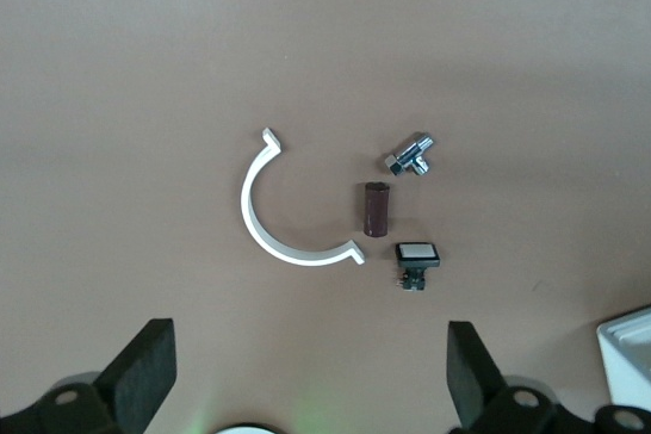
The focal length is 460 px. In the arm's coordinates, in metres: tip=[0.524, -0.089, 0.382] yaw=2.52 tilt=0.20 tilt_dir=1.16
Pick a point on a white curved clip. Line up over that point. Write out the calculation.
White curved clip: at (292, 255)
Spot straight below the gripper: (316, 132)
Offset right in the picture ~ -0.034 m
Offset up in the picture ~ -0.151 m
Picture right, in the arm's axes = (cos(yaw), sin(yaw)) = (cos(2.52), sin(2.52)) = (-0.813, 0.582)
Picture up, in the arm's axes = (-sin(yaw), cos(yaw)) = (-0.582, -0.813)
Move = offset right * picture right + offset up * picture up = -0.034 * (-0.813, 0.582) + (-0.151) * (-0.582, -0.813) = (0.116, 0.103) m
Goal = tip + move = (0.524, -0.089) + (0.116, 0.103) = (0.640, 0.014) m
Distance to move = sqrt(0.116**2 + 0.103**2) = 0.155 m
Lined up before the move (within 0.02 m)? 0.155 >= 0.02, so no
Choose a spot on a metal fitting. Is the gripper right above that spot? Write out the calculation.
Metal fitting: at (405, 157)
Spot straight below the gripper: (316, 132)
Offset right in the picture ~ 0.102 m
Offset up in the picture ~ -0.029 m
Picture right, in the arm's axes = (cos(yaw), sin(yaw)) = (cos(2.52), sin(2.52)) = (-0.813, 0.582)
Picture up, in the arm's axes = (-sin(yaw), cos(yaw)) = (-0.582, -0.813)
Move = offset right * picture right + offset up * picture up = 0.102 * (-0.813, 0.582) + (-0.029) * (-0.582, -0.813) = (-0.066, 0.083) m
Goal = tip + move = (0.524, -0.089) + (-0.066, 0.083) = (0.458, -0.006) m
Distance to move = sqrt((-0.066)**2 + 0.083**2) = 0.106 m
Lined up (within 0.02 m)? 0.106 >= 0.02, so no
